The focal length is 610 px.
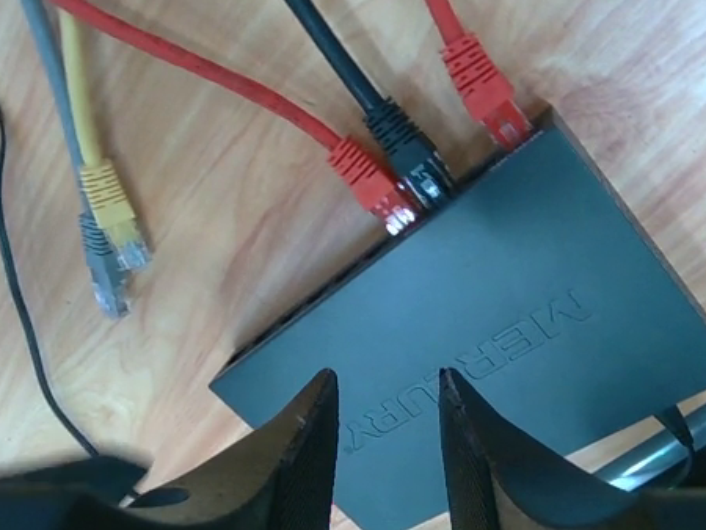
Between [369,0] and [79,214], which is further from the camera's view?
[79,214]

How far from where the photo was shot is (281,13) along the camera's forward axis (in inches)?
7.58

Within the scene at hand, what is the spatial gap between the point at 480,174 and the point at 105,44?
133 millimetres

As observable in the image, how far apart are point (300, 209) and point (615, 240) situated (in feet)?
0.35

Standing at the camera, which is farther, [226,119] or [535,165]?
[226,119]

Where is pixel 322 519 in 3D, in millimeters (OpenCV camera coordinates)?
(-5, 46, 106)

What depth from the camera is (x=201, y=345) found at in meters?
0.26

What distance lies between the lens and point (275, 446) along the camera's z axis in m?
0.09

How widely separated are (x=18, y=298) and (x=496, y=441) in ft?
0.81

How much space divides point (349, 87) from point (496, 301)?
0.08 metres

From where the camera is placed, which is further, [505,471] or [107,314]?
[107,314]

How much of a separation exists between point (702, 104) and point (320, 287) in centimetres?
14.0

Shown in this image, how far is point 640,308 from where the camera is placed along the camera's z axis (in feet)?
0.58

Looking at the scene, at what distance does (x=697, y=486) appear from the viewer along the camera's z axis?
21.3 cm

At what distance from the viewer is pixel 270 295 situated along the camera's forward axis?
0.24m

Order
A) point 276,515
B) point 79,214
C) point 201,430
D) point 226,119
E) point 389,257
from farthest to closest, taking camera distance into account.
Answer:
point 201,430
point 79,214
point 226,119
point 389,257
point 276,515

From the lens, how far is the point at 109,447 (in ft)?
1.00

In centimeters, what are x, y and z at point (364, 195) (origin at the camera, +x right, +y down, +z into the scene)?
(0.4, -2.2, 19.4)

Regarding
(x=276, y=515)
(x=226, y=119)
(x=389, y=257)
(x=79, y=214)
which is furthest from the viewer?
(x=79, y=214)

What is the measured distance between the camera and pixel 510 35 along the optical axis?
178 mm

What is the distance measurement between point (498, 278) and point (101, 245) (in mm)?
152

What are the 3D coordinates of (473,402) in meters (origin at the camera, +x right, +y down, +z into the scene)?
(0.023, 0.027, 0.116)

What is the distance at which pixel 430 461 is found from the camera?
8.84 inches
